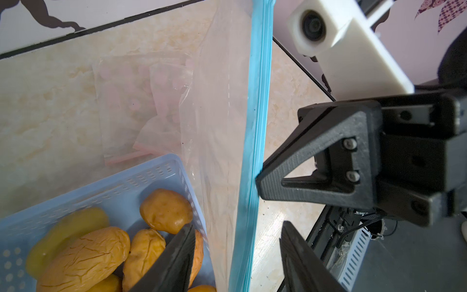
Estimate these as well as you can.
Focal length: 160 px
What is the depth of the blue zip strip @ (252, 126) relative to the pink zip @ (141, 113), as seen from the camera: closer or farther?
(A) closer
(B) farther
Answer: (A) closer
Which lateral direction should the end effector move to line up with the blue zip strip @ (252, 126)?
(A) left
(B) right
Answer: (B) right
Is the pink zip @ (141, 113) left or right of the fingertips from this viewpoint?
(A) left
(B) right
Answer: (A) left
